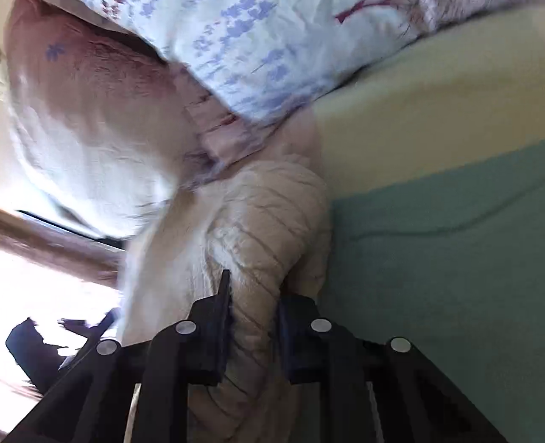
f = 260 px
Q: what is distance of the lavender-print pillow seen at x=254, y=20 to the camera
Round it.
A: Looks like 13 centimeters.
Q: what is distance of point x=346, y=349 to the camera
Round it.
A: Looks like 7 centimeters.
Q: what is distance of point x=360, y=255 to the camera
Round it.
A: Looks like 16 centimeters.
Q: what is distance of point x=430, y=172 to the camera
Round it.
A: Looks like 14 centimeters.
Q: what is distance of point x=62, y=184 to the camera
Round it.
A: Looks like 31 centimeters.
Q: what is distance of point x=283, y=150 to the camera
Round it.
A: Looks like 25 centimeters.
Q: Now determine: point x=251, y=279 or point x=88, y=52, which is farther from the camera?
A: point x=88, y=52
